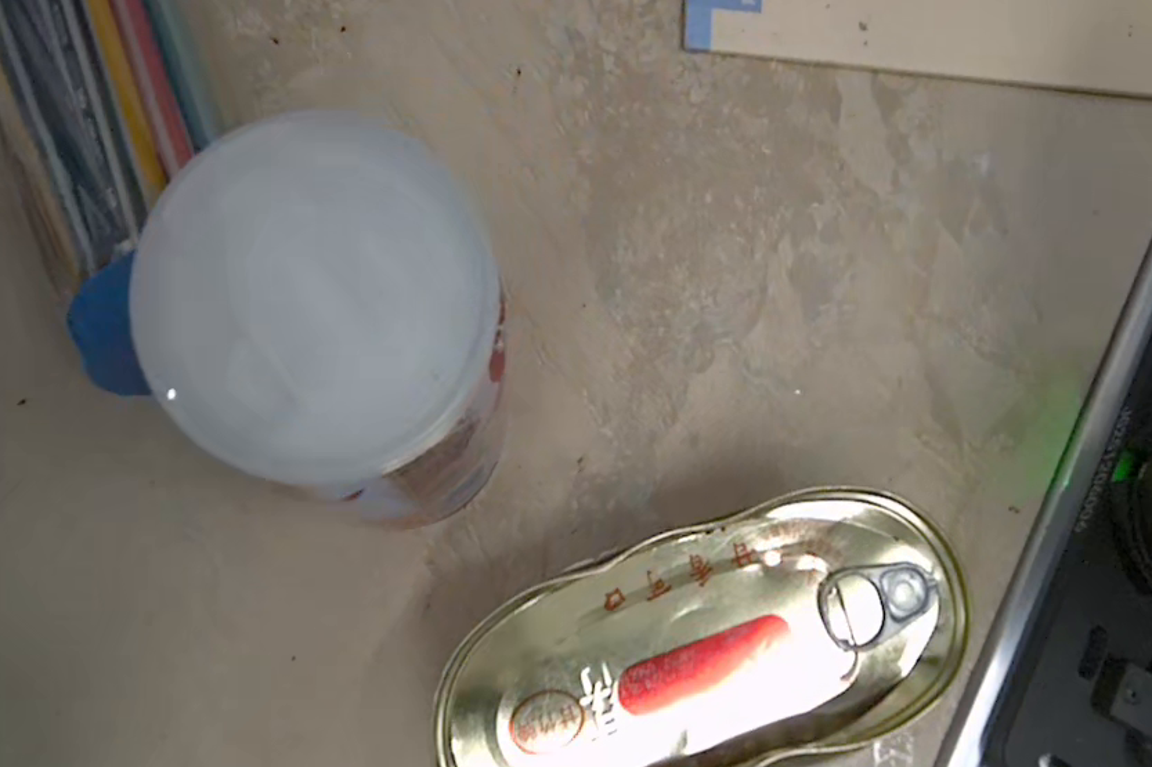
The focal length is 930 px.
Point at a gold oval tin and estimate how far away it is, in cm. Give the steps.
Pixel: (766, 636)
Edges: (439, 766), (956, 561)
Apparent size = √((956 - 439)² + (766 - 561)²) = 556 px
Physical size ≈ 14.4 cm
Depth = focal length × physical size / apparent size = 930 × 14.4 / 556 = 24.1 cm
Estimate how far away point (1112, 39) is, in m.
0.33
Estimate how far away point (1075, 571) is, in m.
0.29
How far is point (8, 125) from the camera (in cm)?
24.0
